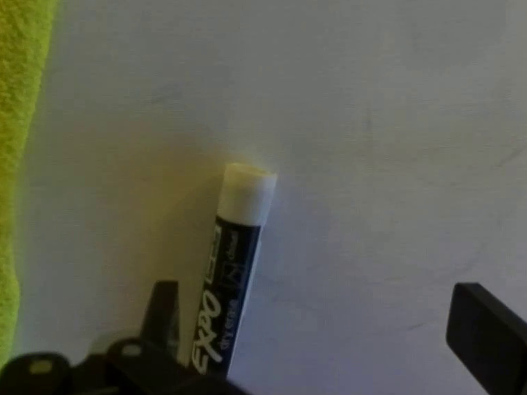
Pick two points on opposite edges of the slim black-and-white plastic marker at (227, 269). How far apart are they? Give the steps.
True size ≈ 1.6 cm
Opposite edges: (208, 265), (251, 275)
Size in the image = √((251 − 208)² + (275 − 265)²) = 44 px
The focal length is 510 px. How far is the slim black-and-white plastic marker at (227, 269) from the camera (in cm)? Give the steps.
Distance = focal length × true size ÷ size in the image = 510 × 1.6 ÷ 44 = 18.5 cm
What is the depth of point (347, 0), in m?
0.166
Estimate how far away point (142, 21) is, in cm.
16.2
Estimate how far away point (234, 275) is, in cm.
17.6
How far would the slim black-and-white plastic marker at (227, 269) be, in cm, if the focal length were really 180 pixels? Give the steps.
Distance = focal length × true size ÷ size in the image = 180 × 1.6 ÷ 44 = 6.5 cm
